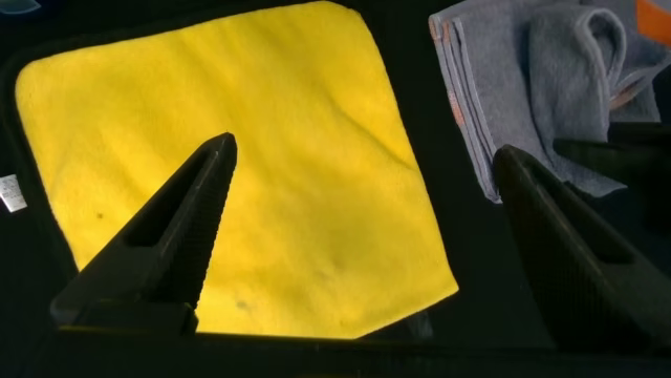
The image puts the surface at [153, 141] at a depth of 249 millimetres.
The direct distance between the surface at [625, 114] and the surface at [314, 72] works out to 294 millimetres.
Of the surface at [311, 356] and the surface at [117, 218], the lower depth value goes to the surface at [311, 356].
